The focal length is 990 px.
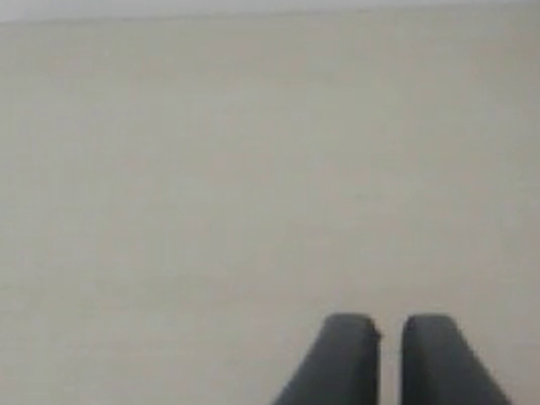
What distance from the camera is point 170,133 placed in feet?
1.835

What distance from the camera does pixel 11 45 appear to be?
0.672 metres

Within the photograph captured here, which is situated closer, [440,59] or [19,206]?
[19,206]

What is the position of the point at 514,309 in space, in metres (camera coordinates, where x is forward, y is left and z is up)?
(0.413, -0.103, -0.046)

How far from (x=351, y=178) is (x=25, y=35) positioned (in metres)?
0.285

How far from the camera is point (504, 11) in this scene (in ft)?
2.150

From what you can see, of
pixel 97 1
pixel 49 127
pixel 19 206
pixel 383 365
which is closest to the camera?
pixel 383 365

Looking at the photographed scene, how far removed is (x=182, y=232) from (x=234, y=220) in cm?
2.5

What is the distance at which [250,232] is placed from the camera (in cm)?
47.7

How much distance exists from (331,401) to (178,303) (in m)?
0.351

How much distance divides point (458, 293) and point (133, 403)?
0.462 ft

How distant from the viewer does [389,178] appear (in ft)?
1.651

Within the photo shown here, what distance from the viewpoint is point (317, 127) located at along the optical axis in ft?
1.807

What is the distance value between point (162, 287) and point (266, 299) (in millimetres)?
48

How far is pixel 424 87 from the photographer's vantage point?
0.579 metres

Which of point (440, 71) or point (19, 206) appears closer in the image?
point (19, 206)

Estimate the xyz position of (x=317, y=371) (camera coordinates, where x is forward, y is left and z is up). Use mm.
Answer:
(100, -5, -17)

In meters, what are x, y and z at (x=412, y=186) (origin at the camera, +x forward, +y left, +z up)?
(0.494, -0.071, 0.008)

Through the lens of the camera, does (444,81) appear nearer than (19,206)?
No

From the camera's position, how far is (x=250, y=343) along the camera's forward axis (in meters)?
0.414

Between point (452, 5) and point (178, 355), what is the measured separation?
35.4 cm

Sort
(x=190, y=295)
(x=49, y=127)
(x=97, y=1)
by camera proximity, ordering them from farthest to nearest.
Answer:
1. (x=97, y=1)
2. (x=49, y=127)
3. (x=190, y=295)

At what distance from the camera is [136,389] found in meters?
0.400
